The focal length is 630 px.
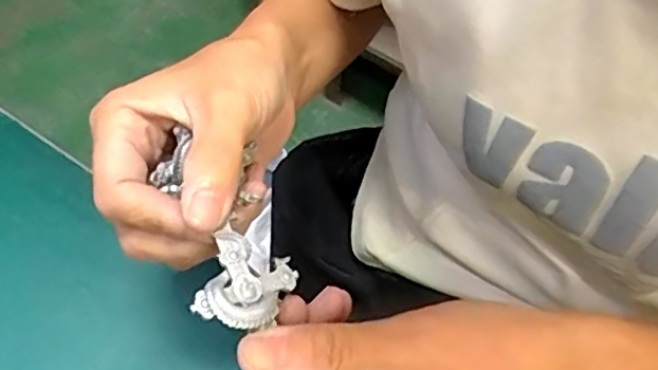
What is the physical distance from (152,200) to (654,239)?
0.650 feet

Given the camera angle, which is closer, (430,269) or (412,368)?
(412,368)

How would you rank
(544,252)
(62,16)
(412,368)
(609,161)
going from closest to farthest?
(412,368)
(609,161)
(544,252)
(62,16)

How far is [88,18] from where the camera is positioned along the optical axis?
1.469m

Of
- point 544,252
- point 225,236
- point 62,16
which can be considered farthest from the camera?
point 62,16

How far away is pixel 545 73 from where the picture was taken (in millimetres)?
248

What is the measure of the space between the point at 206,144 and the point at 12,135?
242 millimetres

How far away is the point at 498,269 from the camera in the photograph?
384 mm

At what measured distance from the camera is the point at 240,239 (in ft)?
0.682

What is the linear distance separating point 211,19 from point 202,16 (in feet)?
0.074

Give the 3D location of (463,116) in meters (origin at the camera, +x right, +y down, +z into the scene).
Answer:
(0.060, -0.030, 0.282)

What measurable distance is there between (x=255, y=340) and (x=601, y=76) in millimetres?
162

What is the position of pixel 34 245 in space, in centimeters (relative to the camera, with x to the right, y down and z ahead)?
(-17.1, 3.5, 36.6)

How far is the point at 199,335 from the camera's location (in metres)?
0.336

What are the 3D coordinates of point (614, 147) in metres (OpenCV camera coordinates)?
(0.113, -0.015, 0.250)

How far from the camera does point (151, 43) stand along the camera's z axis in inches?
54.99

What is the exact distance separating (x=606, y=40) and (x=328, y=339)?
15.0cm

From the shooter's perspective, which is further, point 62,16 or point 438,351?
point 62,16

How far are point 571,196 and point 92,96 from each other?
1307mm

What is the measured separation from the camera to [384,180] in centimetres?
49.5

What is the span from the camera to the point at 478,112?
0.273 meters

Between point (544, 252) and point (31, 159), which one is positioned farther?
point (31, 159)

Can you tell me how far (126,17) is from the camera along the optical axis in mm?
1364
